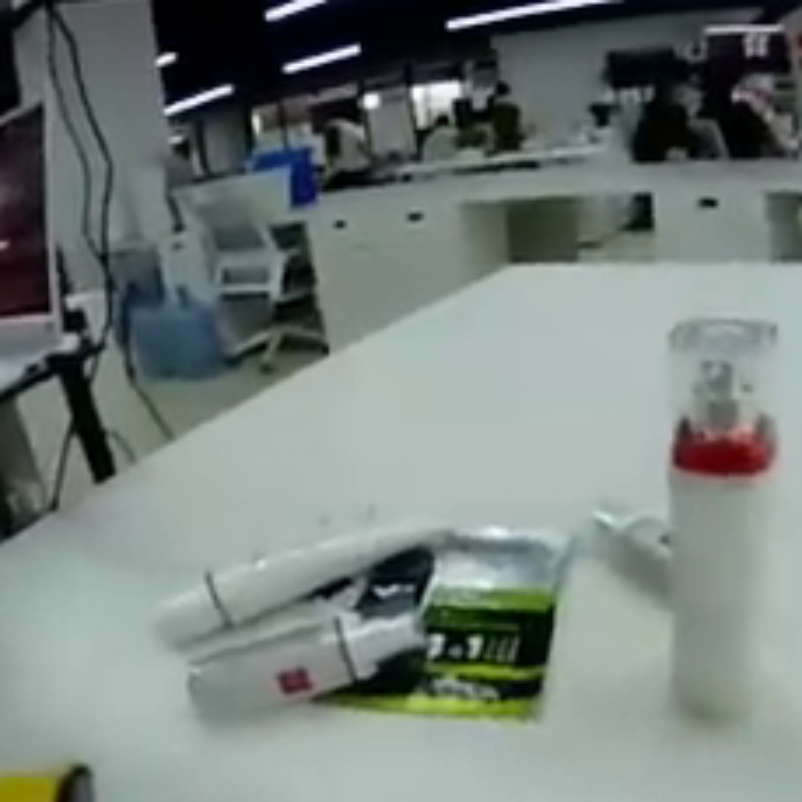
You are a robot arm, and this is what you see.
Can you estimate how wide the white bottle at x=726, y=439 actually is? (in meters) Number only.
0.035
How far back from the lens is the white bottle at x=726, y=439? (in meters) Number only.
0.253
